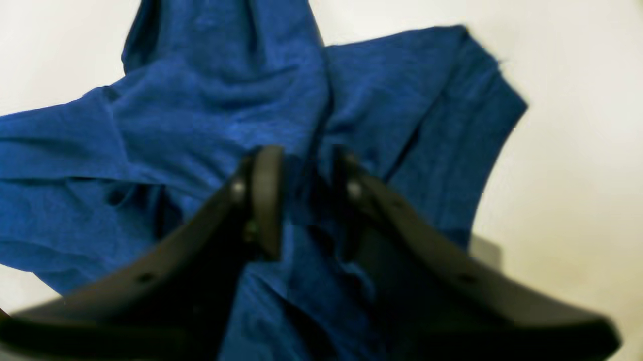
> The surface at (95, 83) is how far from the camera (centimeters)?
24.3 cm
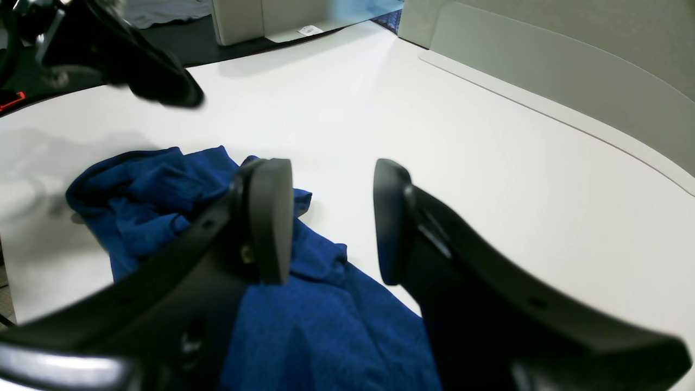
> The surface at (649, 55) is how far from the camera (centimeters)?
41.2 cm
